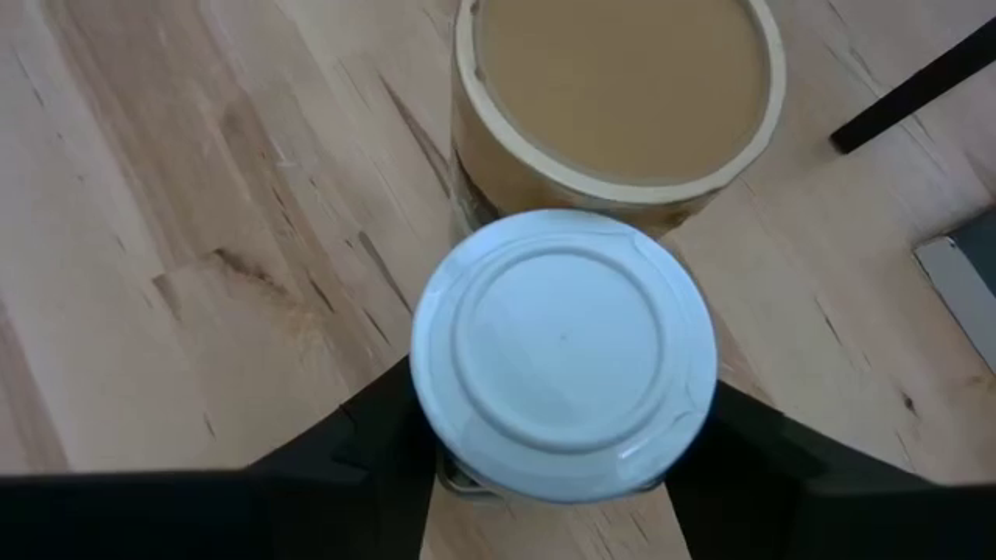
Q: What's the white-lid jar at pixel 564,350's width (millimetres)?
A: 45 mm
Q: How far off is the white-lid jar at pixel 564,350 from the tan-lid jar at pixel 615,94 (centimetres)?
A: 4.6 cm
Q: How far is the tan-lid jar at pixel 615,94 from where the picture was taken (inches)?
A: 3.4 in
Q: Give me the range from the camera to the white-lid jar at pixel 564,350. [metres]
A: 0.071 m
